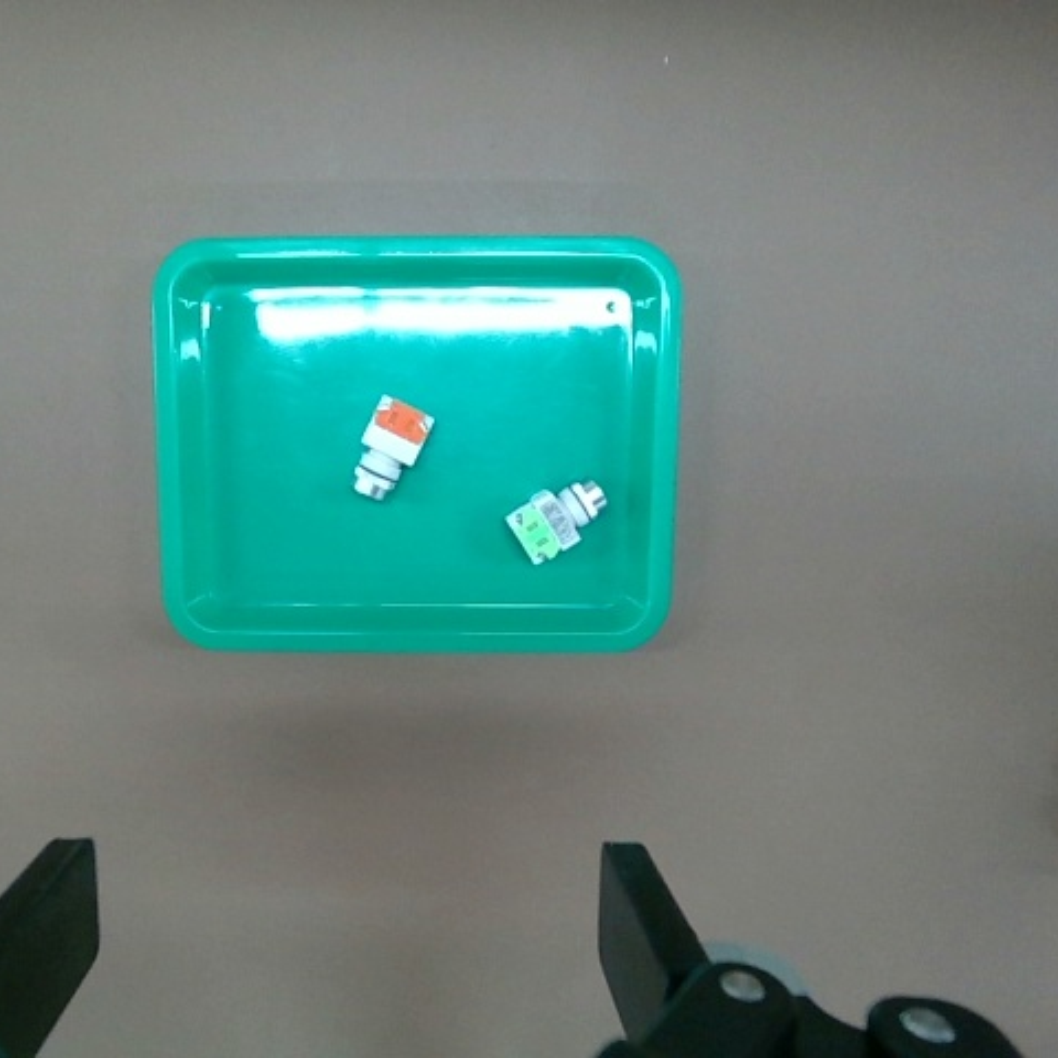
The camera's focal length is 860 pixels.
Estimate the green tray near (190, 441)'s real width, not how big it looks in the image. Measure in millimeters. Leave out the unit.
330
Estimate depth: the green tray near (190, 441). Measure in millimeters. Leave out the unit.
558
